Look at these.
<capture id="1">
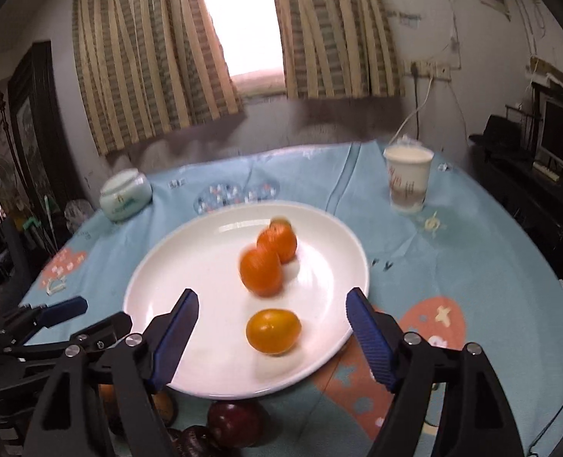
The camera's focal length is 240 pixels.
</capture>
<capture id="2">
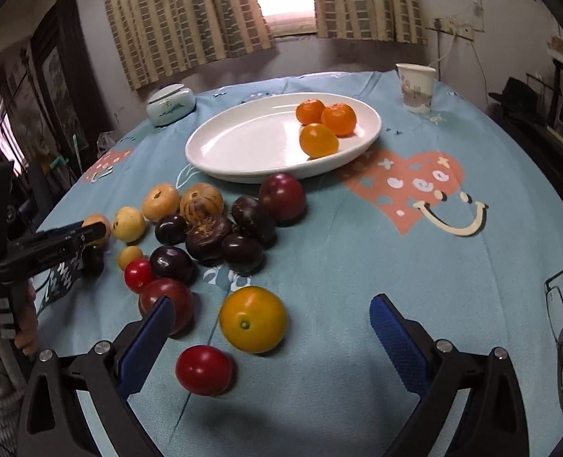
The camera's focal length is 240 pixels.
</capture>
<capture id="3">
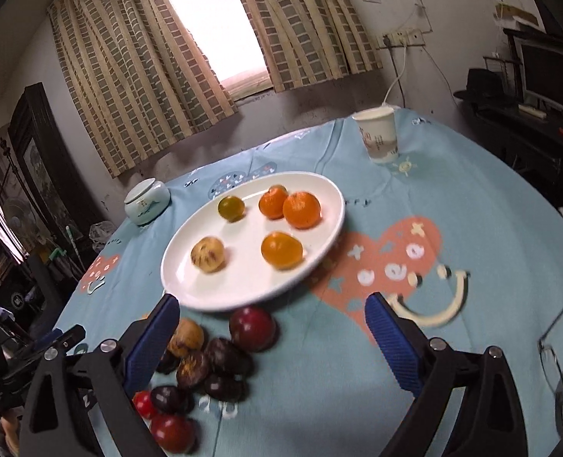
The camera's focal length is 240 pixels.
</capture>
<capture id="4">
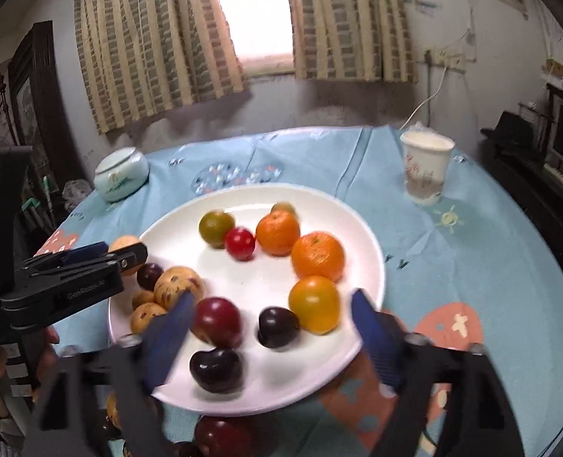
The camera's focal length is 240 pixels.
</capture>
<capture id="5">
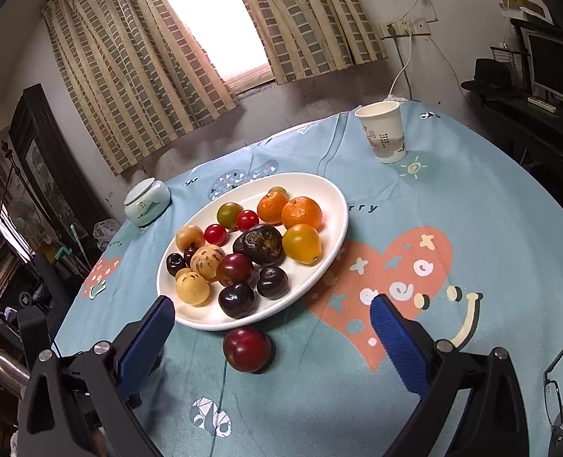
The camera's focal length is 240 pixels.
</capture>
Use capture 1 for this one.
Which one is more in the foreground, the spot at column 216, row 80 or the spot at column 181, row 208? the spot at column 181, row 208
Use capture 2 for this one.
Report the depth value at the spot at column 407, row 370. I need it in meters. roughly 0.066 meters
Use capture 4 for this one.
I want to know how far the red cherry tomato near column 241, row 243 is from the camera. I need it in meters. roughly 0.224 meters
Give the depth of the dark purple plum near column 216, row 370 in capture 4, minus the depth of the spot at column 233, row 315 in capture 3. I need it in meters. -0.066 meters
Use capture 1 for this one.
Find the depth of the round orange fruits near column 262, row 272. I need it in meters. roughly 0.213 meters
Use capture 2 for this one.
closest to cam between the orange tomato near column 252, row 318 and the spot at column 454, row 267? the orange tomato near column 252, row 318
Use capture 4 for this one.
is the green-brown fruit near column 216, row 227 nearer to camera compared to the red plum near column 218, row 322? no
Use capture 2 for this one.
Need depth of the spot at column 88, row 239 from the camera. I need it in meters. roughly 0.186 meters
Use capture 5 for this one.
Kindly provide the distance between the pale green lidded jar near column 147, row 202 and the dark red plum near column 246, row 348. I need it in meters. roughly 0.489 meters
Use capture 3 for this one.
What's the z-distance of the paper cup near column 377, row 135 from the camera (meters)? roughly 0.326 meters
